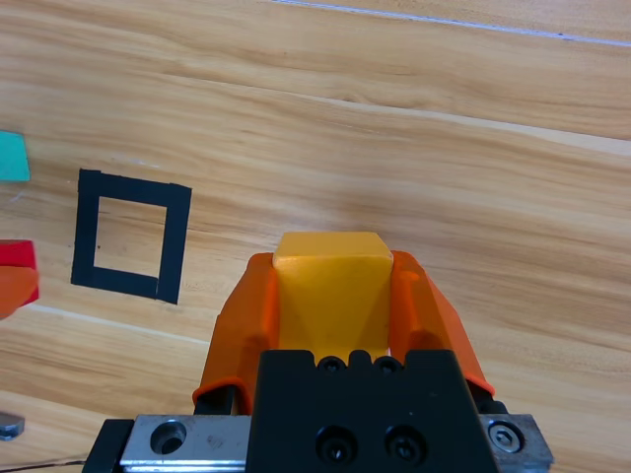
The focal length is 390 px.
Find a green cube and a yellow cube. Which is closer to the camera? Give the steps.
Green cube: at (13, 156), depth ~ 32.2 cm
Yellow cube: at (331, 292), depth ~ 13.6 cm
Depths: 13.6 < 32.2
Closer: yellow cube
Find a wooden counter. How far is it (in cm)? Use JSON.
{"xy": [444, 178], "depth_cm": 30.0}
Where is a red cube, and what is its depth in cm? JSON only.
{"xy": [15, 255], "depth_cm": 23.8}
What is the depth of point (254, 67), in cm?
30.4
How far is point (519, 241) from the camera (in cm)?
30.0
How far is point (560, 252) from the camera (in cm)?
29.7
